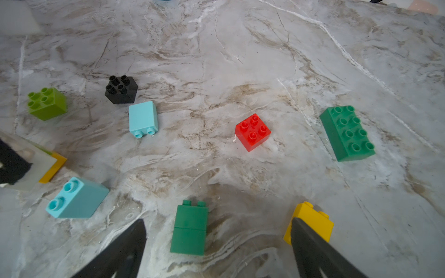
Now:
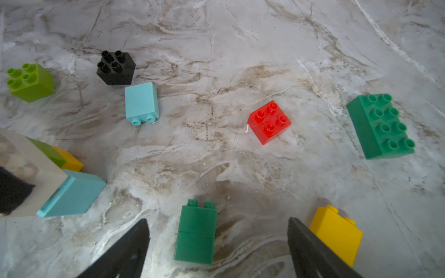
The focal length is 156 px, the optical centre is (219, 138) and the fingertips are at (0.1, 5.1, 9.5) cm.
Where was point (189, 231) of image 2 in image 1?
[184, 227]
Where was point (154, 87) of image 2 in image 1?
[153, 105]
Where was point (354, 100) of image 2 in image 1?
[325, 111]
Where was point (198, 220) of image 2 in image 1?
[191, 217]
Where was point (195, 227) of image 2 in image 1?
[188, 223]
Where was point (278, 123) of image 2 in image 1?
[259, 132]
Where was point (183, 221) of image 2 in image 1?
[178, 219]
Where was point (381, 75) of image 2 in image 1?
[348, 90]
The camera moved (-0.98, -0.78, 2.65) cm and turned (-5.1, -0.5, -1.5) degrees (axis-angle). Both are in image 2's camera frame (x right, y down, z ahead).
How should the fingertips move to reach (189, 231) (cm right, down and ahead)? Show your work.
Same point in image 1: (184, 227)
Lens distortion: small
Corrected for the turn = (184, 227) rotated by (5.1, 0.5, 1.5) degrees = (185, 208)
Parallax in y = 208 - 231 = -23 px
Pixels from centre = 208 - 138 = 70 px
Depth = (focal length × move down - pixels from centre × move ahead) / parallax = (156 × (-0.78) - 70 × 2.65) / (-23) = (-121.68 - 185.5) / (-23) = -307.18 / (-23) = 13.4 cm
Right of the camera ≈ -2.5 cm
Down from the camera ≈ 7.5 cm
From the fingertips = (right, down, depth) - fingertips = (-2.5, 7.5, 13.4) - (0.1, 5.1, 9.5) = (-2.6, 2.4, 3.9) cm
Between the fingers? no
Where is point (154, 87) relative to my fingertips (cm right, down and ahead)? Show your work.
Same point in image 1: (153, 105)
Lens distortion: small
Corrected for the turn = (153, 105) rotated by (5.1, 0.5, 1.5) degrees = (154, 89)
Parallax in y = 89 - 87 = 2 px, too small to triangulate
Estimated depth ≈ 18.5 cm
Right of the camera ≈ -7.7 cm
Down from the camera ≈ -5.6 cm
From the fingertips = (right, down, depth) - fingertips = (-7.7, -5.6, 18.5) - (0.1, 5.1, 9.5) = (-7.8, -10.7, 9.0) cm
Between the fingers? no
